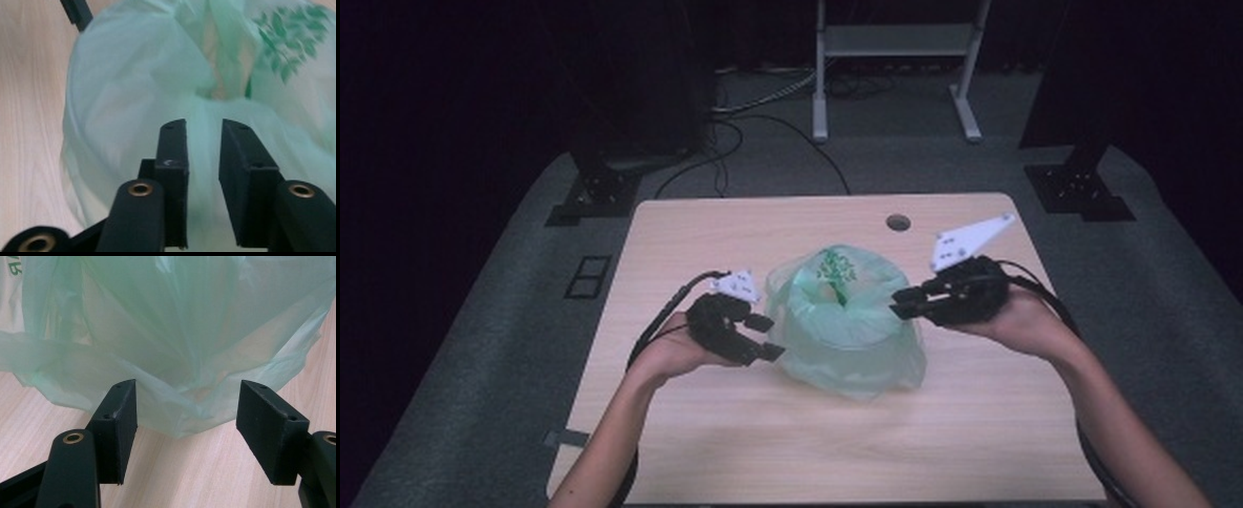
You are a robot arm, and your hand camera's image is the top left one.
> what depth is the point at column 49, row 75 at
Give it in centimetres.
That's 35.1 cm.
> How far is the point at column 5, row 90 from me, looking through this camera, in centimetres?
The depth is 34.0 cm.
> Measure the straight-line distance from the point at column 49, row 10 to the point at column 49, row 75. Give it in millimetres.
About 119 mm, straight-line.
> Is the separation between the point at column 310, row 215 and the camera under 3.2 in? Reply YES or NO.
YES
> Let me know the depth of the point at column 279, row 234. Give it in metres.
Around 0.071 m.
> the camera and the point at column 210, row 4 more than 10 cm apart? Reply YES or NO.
YES
